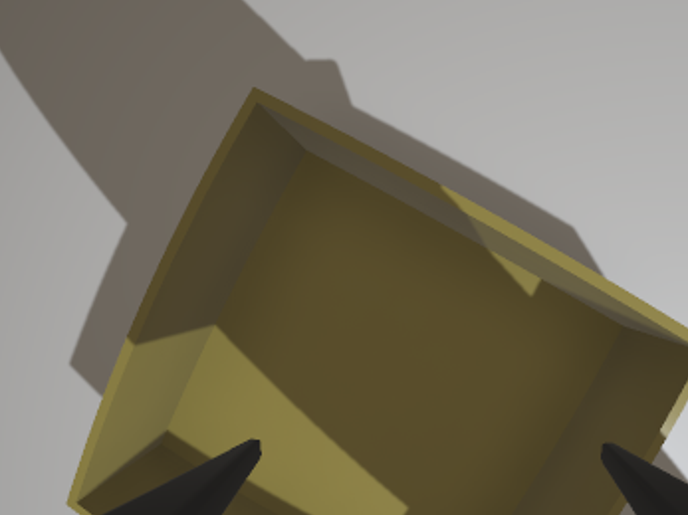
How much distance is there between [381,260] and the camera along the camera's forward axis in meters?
0.271

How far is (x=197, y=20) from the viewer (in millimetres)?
291

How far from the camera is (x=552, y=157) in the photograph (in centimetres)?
26.2

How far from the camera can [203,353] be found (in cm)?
28.4

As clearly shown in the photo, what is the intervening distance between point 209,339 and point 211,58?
0.499 feet

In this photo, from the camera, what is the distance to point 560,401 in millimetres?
258

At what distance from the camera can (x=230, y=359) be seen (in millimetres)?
282

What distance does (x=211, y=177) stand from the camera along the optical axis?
193 millimetres

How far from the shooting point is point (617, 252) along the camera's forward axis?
25.7cm

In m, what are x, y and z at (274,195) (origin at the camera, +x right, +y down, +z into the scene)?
(-0.034, -0.030, 0.268)

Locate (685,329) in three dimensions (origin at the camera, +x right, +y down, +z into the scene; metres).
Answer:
(0.120, 0.026, 0.168)

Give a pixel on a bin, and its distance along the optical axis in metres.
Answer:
(379, 391), 0.271 metres
